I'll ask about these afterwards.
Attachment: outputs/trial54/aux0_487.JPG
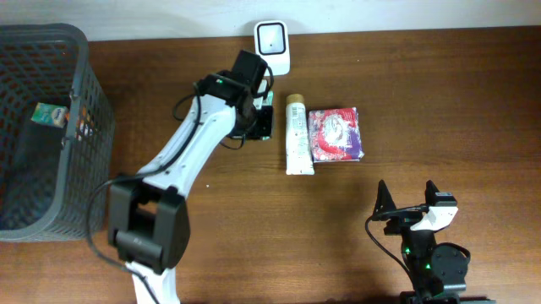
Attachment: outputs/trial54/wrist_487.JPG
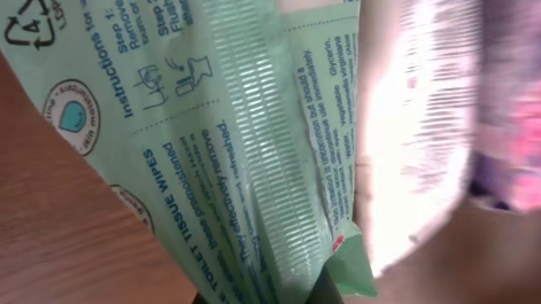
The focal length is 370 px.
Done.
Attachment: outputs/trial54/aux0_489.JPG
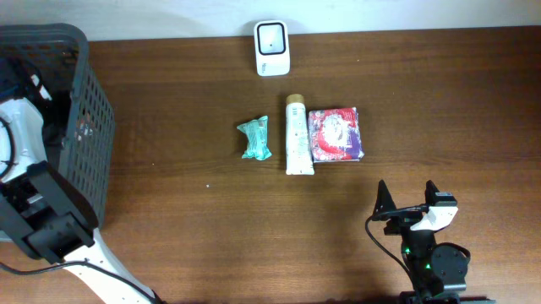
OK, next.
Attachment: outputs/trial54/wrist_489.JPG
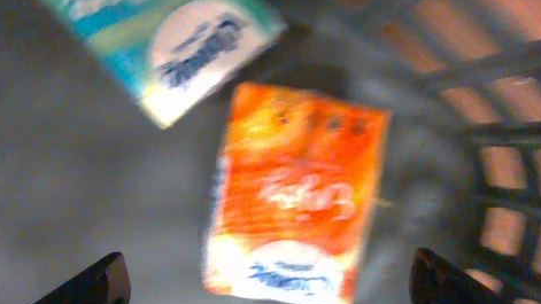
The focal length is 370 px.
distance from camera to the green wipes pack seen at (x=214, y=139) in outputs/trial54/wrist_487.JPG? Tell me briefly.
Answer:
Roughly 7.5 centimetres from the viewpoint.
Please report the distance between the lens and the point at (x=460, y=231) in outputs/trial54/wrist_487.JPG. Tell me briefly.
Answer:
24.9 centimetres, roughly.
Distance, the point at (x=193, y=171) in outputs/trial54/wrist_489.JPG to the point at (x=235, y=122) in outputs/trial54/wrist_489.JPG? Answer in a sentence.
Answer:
My estimate is 3.2 centimetres.
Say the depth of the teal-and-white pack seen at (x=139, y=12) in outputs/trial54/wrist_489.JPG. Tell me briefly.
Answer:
Approximately 11.0 centimetres.
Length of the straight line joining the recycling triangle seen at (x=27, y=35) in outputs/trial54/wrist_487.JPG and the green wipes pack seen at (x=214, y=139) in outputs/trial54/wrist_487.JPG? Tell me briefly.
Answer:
About 5.6 centimetres.
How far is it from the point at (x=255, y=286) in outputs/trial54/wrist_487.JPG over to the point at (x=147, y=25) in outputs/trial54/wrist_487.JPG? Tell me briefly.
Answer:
6.0 centimetres or so.
